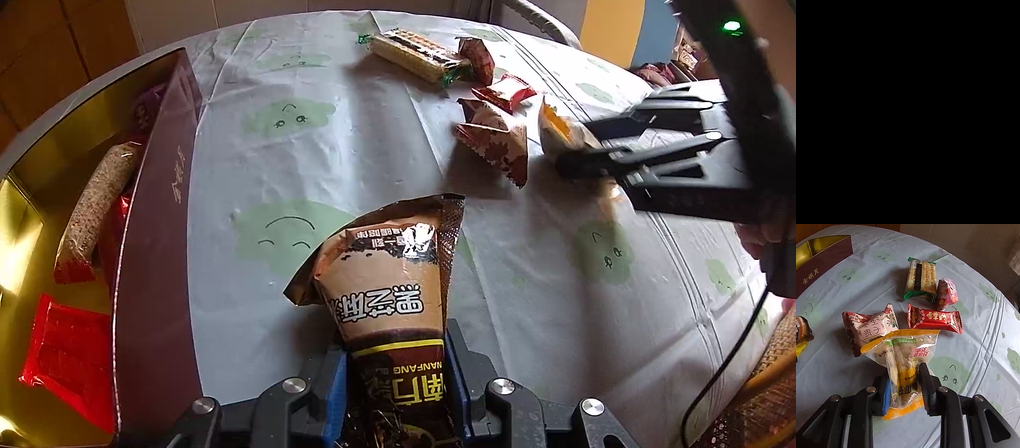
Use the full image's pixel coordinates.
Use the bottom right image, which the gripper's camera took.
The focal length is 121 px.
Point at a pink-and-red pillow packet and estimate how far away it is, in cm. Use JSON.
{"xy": [871, 328], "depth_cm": 11.9}
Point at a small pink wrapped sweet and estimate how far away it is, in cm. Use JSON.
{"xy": [946, 294], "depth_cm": 16.0}
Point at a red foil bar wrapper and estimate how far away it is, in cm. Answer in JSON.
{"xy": [934, 320], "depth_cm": 15.0}
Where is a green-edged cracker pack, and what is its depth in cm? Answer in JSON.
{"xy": [922, 277], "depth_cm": 18.0}
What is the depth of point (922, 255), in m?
0.255
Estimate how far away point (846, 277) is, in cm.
19.0
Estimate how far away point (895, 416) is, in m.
0.100
